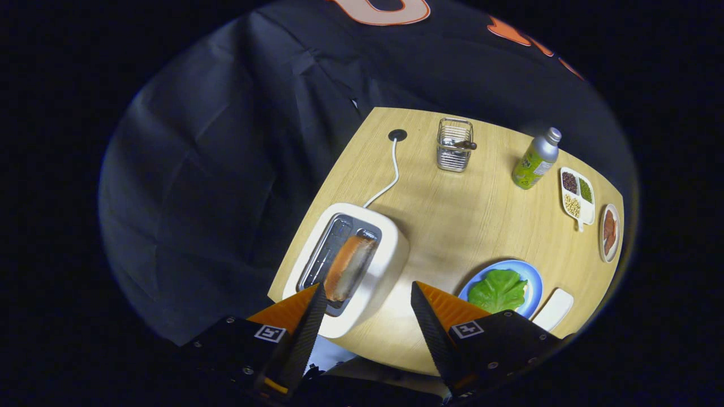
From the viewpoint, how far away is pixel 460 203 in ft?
1.225

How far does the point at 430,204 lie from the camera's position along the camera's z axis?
1.296ft

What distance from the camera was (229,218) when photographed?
0.520 m

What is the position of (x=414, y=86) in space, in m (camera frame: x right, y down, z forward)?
(0.183, -0.569, 0.561)

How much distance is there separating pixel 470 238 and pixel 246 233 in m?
0.701

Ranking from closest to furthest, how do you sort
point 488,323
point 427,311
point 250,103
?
point 488,323 < point 427,311 < point 250,103

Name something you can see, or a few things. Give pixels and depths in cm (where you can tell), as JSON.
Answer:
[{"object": "green bottle", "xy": [534, 160]}, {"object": "wooden table", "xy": [452, 225], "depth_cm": 36.1}]

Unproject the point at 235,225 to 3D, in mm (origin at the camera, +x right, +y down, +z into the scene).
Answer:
(-475, 61, 537)

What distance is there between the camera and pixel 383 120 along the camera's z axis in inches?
22.05

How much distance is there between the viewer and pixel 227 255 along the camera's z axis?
489 mm

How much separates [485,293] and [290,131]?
0.921m

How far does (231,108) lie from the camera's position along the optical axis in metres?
0.415

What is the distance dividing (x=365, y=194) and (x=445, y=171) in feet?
0.689

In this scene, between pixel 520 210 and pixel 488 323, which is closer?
pixel 488 323

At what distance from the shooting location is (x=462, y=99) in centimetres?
48.2

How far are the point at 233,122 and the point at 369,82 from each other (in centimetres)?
61.9

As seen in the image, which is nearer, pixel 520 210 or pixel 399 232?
pixel 399 232

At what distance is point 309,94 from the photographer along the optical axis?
0.624 meters
